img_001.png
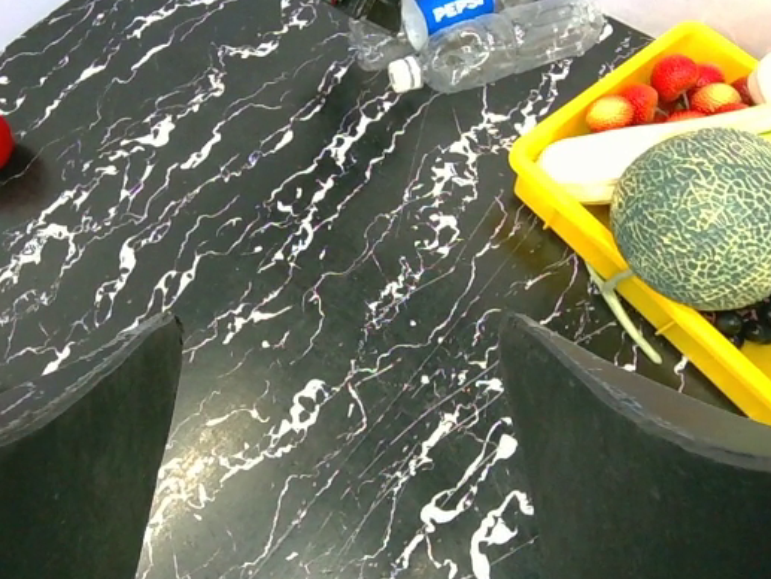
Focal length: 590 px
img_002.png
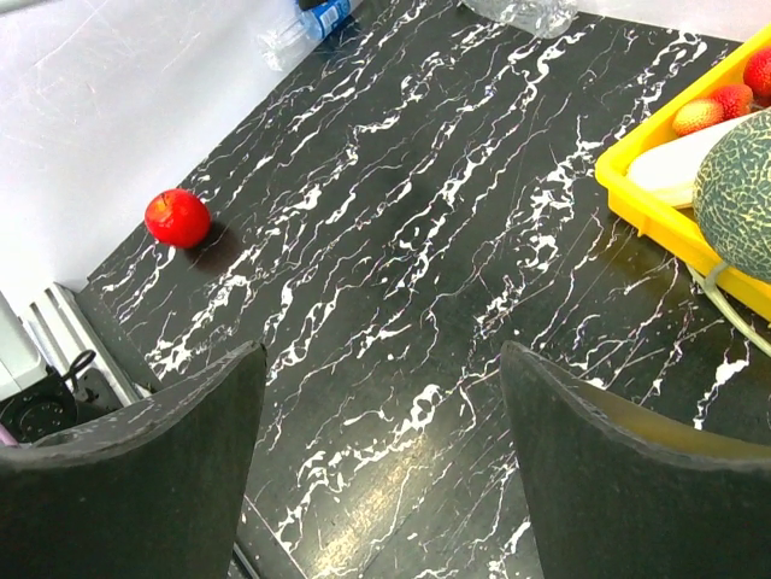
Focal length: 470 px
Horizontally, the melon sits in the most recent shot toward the right.
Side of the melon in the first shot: right.
